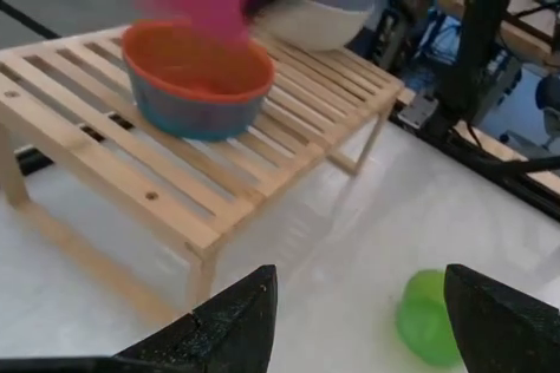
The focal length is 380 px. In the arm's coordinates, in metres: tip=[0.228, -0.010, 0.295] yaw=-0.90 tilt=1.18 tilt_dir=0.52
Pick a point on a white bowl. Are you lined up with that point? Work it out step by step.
White bowl: pixel (314, 25)
Where the gripper would land if lowered straight down: below the image
Gap right in the image ≈ -0.004 m
Gap up in the image ≈ 0.414 m
Image right, in the arm's axes = (cos(yaw), sin(yaw)) = (cos(-0.90), sin(-0.90)) = (0.622, -0.783)
Image up, in the arm's axes = (-sin(yaw), cos(yaw)) = (0.783, 0.622)
Move = gap right · image right + gap up · image up = -0.004 · (0.622, -0.783) + 0.414 · (0.783, 0.622) = (0.322, 0.261) m
Target = tip + move = (0.228, -0.010) + (0.322, 0.261) = (0.550, 0.251) m
Distance to move = √(0.322² + 0.261²) = 0.414 m
Lined up (within 0.02 m)? 0.414 ≥ 0.02, so no
